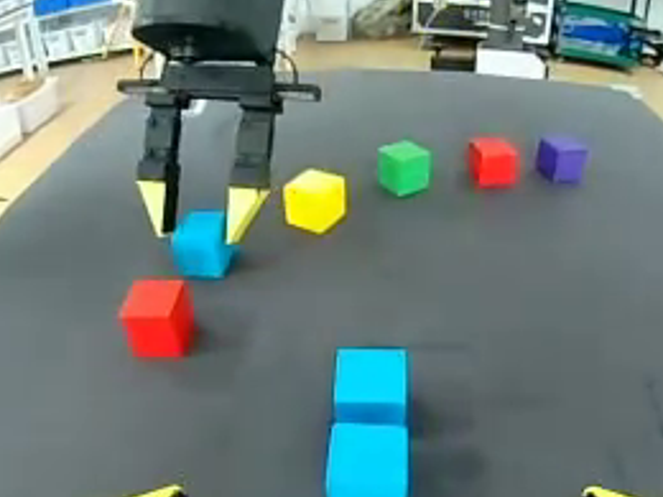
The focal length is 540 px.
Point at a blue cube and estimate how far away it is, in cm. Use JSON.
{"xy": [368, 460], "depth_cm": 19.7}
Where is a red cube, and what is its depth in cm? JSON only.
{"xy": [159, 314], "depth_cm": 25.4}
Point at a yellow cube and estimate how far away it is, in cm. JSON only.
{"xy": [317, 197], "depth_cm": 34.8}
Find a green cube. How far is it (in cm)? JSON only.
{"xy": [401, 161], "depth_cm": 38.9}
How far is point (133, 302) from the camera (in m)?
0.26
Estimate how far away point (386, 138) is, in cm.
48.4
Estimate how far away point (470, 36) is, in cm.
349.0
